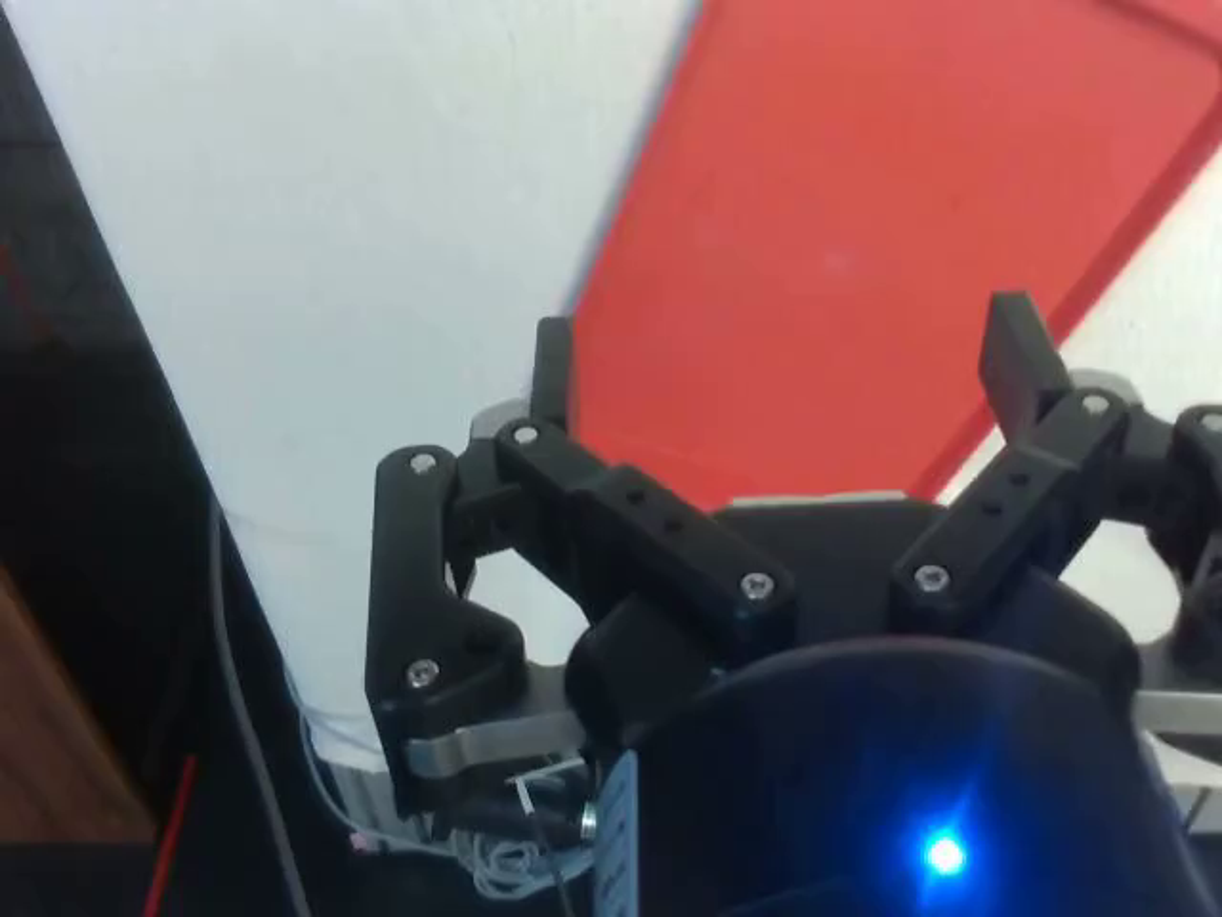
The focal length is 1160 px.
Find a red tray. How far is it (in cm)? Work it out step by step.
Pixel: (863, 167)
Edges: (602, 253), (1129, 253)
Size in pixels = 1129 - 602 = 527 px
True size: about 27.2 cm
Depth = focal length * true size / size in pixels = 1160 * 27.2 / 527 = 59.9 cm
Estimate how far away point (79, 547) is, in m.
1.506
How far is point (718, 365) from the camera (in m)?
0.663
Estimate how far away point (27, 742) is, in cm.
99.5
